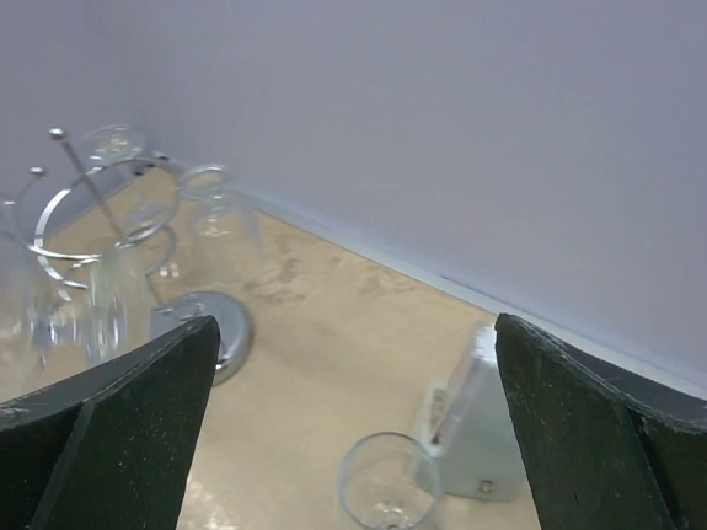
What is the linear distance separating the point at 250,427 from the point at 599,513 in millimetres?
500

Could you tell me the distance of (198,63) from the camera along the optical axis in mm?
709

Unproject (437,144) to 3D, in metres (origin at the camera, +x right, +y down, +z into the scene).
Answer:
(0.095, -0.137, 0.551)

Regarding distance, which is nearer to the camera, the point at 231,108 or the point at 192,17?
the point at 192,17

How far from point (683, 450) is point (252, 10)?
2.107ft

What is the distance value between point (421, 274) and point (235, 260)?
0.279 metres

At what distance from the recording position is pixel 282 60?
0.609m

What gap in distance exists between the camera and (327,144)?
25.89 inches

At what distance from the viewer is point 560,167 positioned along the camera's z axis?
479 mm

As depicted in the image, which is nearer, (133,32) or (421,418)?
(421,418)

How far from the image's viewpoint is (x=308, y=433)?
1.721 feet

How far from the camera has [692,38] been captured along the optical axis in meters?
0.351

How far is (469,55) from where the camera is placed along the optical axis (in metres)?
0.462

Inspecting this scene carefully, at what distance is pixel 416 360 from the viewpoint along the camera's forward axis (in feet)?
1.881

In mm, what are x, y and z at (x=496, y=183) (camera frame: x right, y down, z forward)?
(159, -90, 537)

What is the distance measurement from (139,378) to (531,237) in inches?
20.50

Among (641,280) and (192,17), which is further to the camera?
(192,17)
